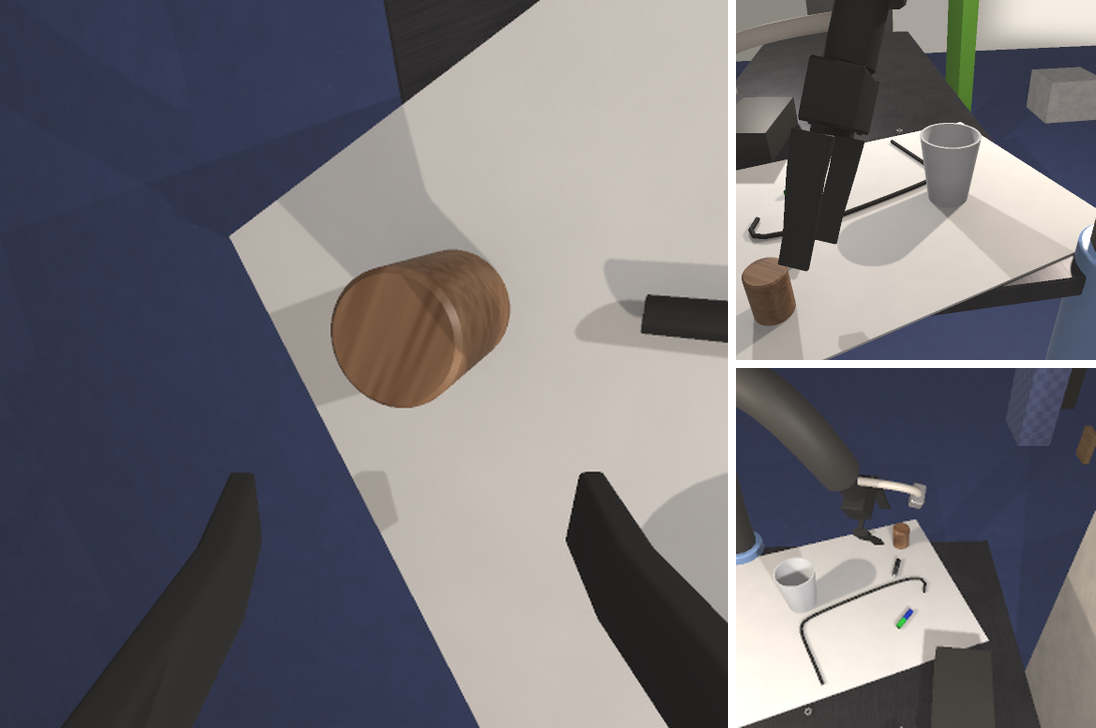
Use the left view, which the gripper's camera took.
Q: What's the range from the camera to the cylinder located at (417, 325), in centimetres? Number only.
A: 14.0
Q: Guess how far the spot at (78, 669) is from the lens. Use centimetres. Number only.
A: 220.4
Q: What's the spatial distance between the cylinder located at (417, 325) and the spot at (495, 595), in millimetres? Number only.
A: 117
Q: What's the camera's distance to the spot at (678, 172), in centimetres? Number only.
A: 14.8
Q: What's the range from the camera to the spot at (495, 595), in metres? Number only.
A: 0.205
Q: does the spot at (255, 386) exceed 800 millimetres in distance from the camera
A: yes
